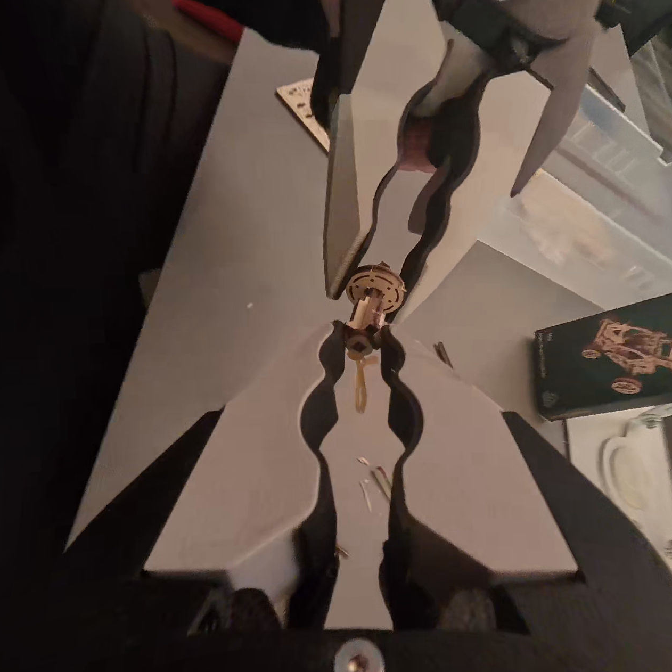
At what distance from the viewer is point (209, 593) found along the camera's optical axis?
59mm

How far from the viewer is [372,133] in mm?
146

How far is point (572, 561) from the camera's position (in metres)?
0.06

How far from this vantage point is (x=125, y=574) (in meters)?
0.06

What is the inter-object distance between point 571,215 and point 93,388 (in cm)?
41.8

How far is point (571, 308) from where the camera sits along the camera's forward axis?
19.63 inches

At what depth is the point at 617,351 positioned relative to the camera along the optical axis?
0.36m

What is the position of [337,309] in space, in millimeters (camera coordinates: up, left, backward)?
(20, -3, -347)

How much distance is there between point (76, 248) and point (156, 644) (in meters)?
0.28

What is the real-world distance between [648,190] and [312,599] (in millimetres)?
665

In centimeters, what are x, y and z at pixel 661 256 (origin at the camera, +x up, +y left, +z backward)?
(8.0, -33.4, -42.7)

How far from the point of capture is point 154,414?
0.26 meters

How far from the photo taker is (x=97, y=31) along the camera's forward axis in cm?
35.2

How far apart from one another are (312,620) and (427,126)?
0.889 ft

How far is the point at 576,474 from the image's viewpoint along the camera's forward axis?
0.07 metres

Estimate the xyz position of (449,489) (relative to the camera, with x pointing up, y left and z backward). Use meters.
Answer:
(-0.027, -0.020, -0.073)

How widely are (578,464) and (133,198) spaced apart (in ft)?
1.45
